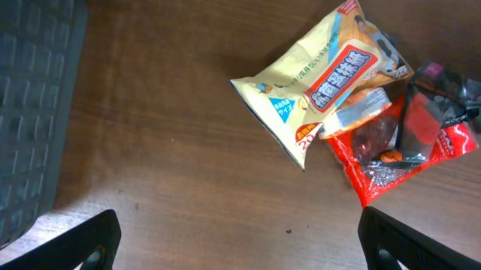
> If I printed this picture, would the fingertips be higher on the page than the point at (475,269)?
Yes.
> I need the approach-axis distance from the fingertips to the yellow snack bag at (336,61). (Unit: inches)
9.0 inches.
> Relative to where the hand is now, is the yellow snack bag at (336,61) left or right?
Right.
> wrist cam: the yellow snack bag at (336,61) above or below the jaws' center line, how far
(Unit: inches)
1.0 inches up.
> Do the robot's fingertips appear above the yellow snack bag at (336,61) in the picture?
No.
